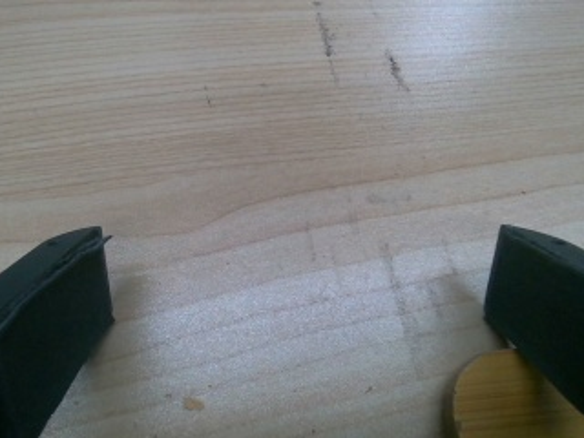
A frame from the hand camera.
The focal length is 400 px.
Prompt: For this image, is the wooden coaster at pixel <510, 404> less than 4.3 cm away from the camera? Return a boolean.
Response: false

Prompt: From where this photo was taken, how far away is the spot at <402, 247>?
Response: roughly 10.8 cm

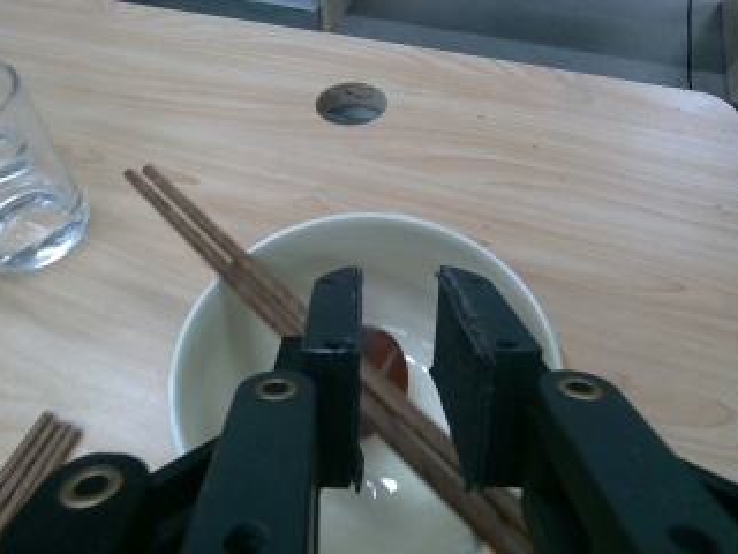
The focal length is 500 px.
Prompt: For this image, is the spot at <270, 49> less than 80 cm away from the camera? Return a boolean.
Response: true

Prompt: From where this photo was taken, how far away is the brown spoon at pixel <393, 361>?
Response: roughly 20.2 cm

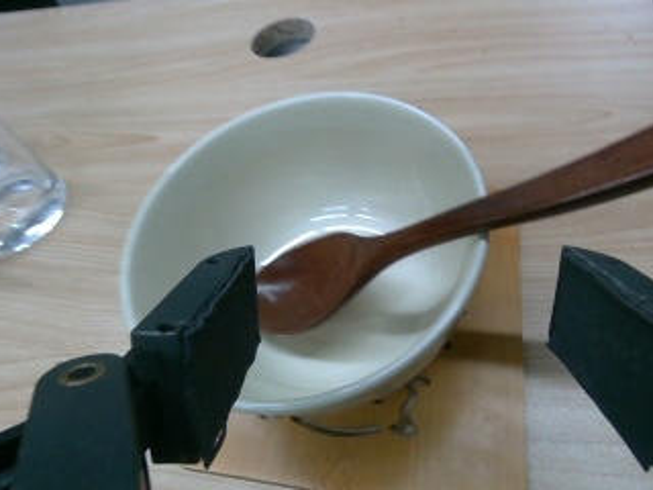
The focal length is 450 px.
Prompt: For this image, is the spot at <478, 82> less than 60 cm away from the camera? Return a boolean.
Response: true

Prompt: From where this photo was taken, how far away is the brown wooden spoon at pixel <507, 199>?
Response: roughly 11.8 cm

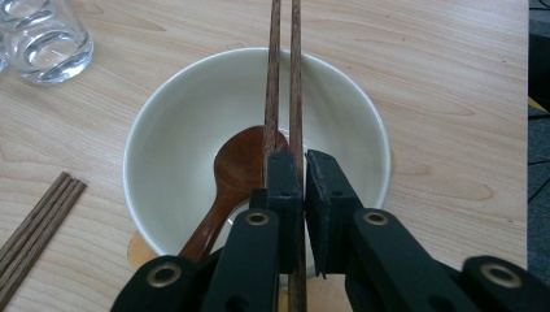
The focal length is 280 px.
Prompt: For this image, is the small cream ceramic bowl at pixel <162, 139> less than 40 cm away from the camera? Return a boolean.
Response: true

Prompt: From where this photo was taken, how far away is the spot at <218, 20>?
Response: roughly 26.8 cm

